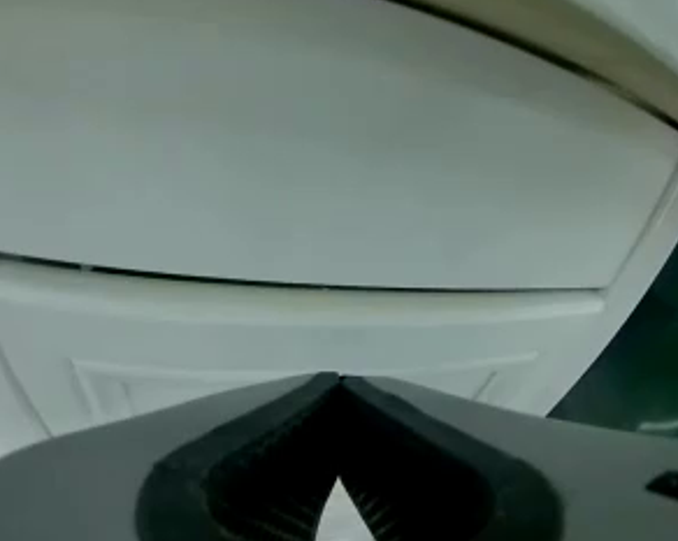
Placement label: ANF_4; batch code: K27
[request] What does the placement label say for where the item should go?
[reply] The placement label says ANF_4.
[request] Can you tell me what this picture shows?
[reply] It's a close-up of white furniture with a smooth flat front above a panelled section, with a robot-style gripper in the foreground.
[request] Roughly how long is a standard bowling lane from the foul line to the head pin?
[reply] About 18 metres (60 feet)
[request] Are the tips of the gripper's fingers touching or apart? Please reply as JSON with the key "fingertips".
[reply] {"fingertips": "touching"}
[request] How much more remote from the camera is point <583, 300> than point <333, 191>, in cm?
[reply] About 6.2 centimetres further away.
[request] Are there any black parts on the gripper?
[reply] Yes, its fingers are black.
